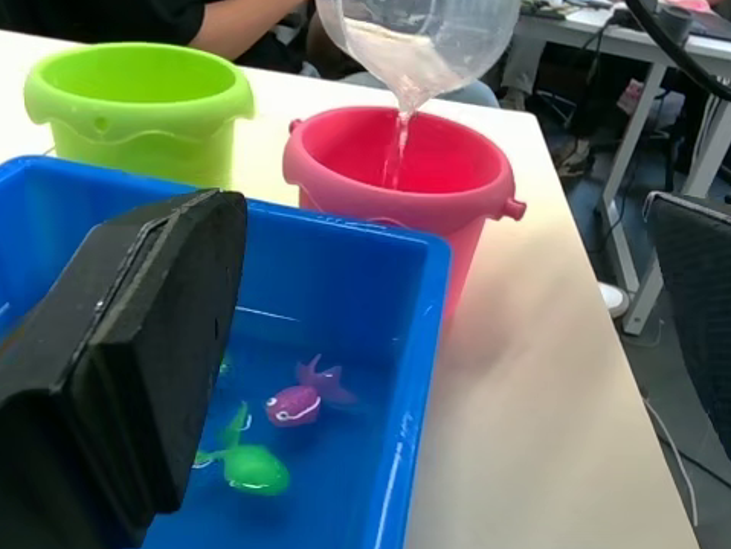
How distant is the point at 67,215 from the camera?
271mm

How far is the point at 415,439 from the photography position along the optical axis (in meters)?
0.164

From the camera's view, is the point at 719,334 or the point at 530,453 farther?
the point at 530,453

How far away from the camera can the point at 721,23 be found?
3.736ft

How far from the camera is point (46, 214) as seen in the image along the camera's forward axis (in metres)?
0.270

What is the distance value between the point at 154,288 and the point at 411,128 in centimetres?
27.9

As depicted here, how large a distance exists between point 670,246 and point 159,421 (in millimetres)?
75

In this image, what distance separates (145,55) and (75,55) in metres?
0.041

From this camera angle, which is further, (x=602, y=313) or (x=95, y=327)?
(x=602, y=313)

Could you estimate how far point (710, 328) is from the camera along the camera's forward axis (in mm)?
77

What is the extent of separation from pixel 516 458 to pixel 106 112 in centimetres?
24.6

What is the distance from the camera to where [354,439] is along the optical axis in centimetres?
23.5

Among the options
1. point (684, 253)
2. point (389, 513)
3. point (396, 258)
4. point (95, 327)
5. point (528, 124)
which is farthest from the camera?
point (528, 124)

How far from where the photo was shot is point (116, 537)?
0.070 m

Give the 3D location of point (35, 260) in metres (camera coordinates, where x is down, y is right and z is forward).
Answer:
(-0.007, -0.145, 0.276)

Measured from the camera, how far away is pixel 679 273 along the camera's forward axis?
0.281ft

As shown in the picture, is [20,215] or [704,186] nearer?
[20,215]

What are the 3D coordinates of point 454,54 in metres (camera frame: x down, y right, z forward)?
(-0.106, 0.042, 0.278)

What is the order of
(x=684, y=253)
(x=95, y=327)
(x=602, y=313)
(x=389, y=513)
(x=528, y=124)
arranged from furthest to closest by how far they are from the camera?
1. (x=528, y=124)
2. (x=602, y=313)
3. (x=389, y=513)
4. (x=684, y=253)
5. (x=95, y=327)

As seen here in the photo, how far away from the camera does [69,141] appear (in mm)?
302

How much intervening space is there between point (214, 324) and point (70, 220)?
21.9 cm

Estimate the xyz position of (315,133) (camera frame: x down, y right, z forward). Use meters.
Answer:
(-0.072, -0.025, 0.303)

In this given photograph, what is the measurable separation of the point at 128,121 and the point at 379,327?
15.6cm
